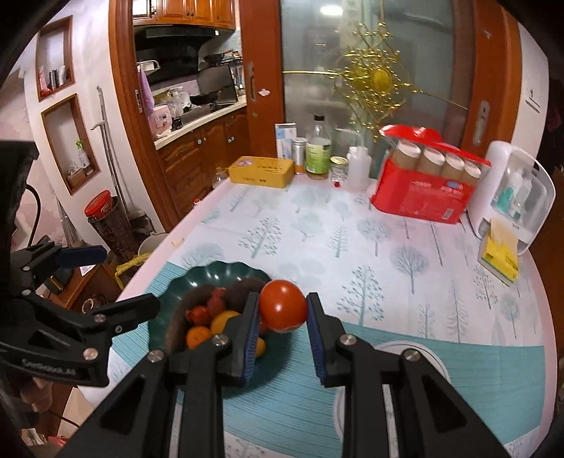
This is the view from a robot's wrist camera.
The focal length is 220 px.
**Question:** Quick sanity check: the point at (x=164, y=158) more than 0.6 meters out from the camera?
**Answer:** yep

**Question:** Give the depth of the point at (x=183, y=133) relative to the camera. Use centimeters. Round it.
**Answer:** 119 centimeters

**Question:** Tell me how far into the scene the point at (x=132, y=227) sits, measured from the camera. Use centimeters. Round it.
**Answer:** 123 centimeters

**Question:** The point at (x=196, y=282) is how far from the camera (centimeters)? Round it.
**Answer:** 37 centimeters

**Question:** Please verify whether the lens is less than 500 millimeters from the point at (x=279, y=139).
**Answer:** nope

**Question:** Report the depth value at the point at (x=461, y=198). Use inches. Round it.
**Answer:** 16 inches

